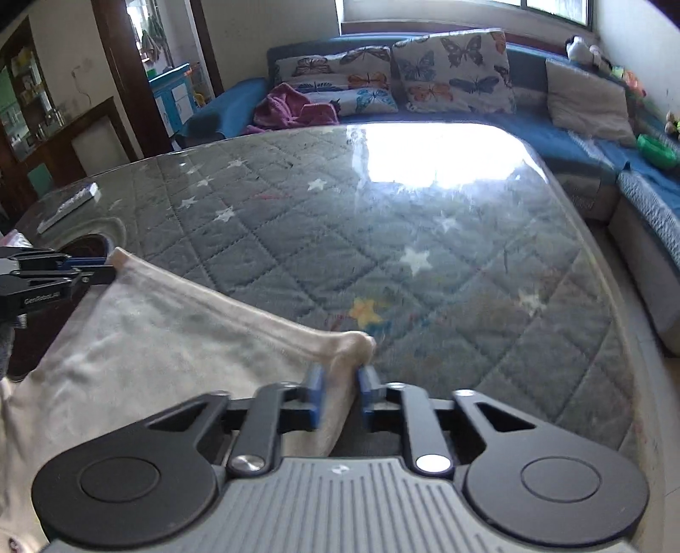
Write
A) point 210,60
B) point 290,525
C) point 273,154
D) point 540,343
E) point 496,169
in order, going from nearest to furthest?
1. point 290,525
2. point 540,343
3. point 496,169
4. point 273,154
5. point 210,60

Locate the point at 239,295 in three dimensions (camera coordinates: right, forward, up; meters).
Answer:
(-0.074, 0.225, 0.000)

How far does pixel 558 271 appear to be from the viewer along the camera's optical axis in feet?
0.67

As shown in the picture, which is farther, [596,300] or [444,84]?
[444,84]

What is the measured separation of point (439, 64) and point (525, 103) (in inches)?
20.83

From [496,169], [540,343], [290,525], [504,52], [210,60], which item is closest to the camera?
[290,525]

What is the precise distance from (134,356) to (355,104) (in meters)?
1.39

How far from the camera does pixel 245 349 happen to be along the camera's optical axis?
0.610 ft

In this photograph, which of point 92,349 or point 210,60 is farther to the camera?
point 210,60

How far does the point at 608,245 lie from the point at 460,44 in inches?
46.58

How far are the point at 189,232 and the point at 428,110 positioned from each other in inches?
54.43

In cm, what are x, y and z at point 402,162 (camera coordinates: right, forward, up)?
(6.8, 31.9, 14.5)

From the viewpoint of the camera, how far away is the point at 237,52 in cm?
137.5

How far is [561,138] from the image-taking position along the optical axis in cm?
105.2

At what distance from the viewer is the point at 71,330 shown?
0.721ft

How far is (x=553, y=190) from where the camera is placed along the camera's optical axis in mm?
269

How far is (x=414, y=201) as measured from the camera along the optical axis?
27.1cm

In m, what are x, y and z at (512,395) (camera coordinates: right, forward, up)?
(0.097, 0.152, -0.056)

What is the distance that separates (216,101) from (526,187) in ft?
4.49

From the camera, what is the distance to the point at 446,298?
7.91 inches

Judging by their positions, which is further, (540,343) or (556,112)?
(556,112)

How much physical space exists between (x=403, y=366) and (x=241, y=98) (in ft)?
4.67

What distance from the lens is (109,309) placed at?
0.744ft
